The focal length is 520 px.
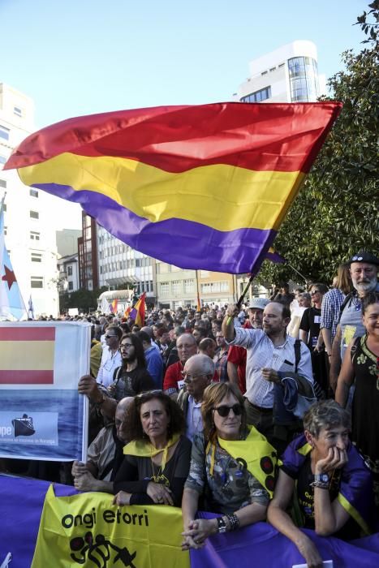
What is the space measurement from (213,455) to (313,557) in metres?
0.79

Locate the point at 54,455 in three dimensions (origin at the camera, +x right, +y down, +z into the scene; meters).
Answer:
(-0.91, 1.16, 3.53)

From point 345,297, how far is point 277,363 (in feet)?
3.85

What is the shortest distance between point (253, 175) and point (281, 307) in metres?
1.17

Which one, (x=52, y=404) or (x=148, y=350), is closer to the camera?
(x=52, y=404)

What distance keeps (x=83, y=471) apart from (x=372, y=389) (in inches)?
78.9

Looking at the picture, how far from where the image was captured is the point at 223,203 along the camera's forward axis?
15.0 ft

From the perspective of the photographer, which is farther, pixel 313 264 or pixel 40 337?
pixel 313 264

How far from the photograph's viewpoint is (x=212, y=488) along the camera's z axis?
313cm

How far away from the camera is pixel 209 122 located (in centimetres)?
462

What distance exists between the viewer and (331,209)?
1314 centimetres

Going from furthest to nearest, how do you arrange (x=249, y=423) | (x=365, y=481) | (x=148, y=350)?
(x=148, y=350) > (x=249, y=423) > (x=365, y=481)

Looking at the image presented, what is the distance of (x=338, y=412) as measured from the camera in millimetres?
2840

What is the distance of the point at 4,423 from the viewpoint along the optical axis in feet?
11.9

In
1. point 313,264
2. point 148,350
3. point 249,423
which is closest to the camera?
point 249,423

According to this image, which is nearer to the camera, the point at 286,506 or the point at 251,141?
the point at 286,506

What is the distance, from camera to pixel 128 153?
474 cm

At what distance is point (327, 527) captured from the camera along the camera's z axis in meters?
2.70

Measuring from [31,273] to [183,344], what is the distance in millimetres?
59067

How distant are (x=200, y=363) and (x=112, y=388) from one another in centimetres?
201

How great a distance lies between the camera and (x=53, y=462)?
15.4 feet

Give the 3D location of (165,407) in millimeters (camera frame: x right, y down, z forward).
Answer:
(-160, 842, 3561)

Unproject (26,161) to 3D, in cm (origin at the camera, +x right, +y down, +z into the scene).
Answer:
(-148, -111, 475)
